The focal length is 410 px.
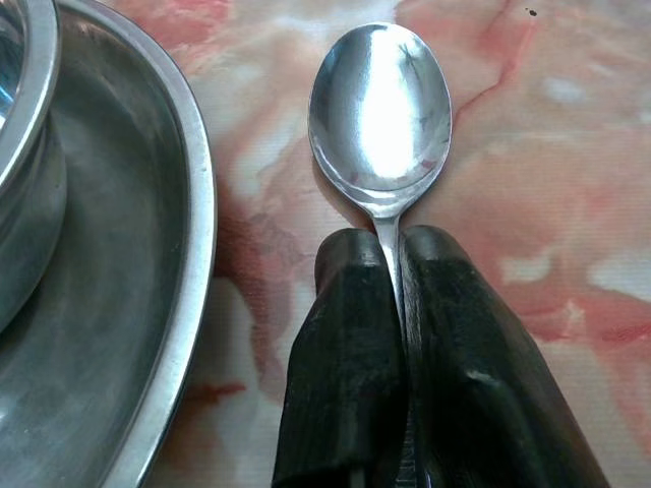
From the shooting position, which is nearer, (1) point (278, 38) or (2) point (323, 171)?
(2) point (323, 171)

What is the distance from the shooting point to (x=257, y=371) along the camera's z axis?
90 mm

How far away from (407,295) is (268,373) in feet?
0.116

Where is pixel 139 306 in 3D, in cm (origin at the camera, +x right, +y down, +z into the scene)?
(-4.1, 1.4, 9.1)

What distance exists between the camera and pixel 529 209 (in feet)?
0.366

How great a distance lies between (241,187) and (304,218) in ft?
0.068

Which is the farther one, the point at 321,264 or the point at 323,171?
the point at 323,171

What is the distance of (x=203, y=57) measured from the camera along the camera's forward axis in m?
0.144

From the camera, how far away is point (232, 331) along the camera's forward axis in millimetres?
95

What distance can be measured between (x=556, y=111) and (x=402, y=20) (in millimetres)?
61

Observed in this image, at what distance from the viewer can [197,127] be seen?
8.7 centimetres

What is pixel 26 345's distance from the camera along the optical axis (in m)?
0.096

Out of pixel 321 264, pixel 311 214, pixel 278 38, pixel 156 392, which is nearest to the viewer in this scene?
pixel 156 392

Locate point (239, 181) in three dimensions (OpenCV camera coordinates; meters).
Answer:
(-0.024, -0.017, 0.115)

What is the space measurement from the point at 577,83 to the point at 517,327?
0.110m

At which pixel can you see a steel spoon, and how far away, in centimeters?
(381, 107), 11.8 centimeters

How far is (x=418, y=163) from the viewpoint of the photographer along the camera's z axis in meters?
0.115

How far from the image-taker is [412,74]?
12.1 cm
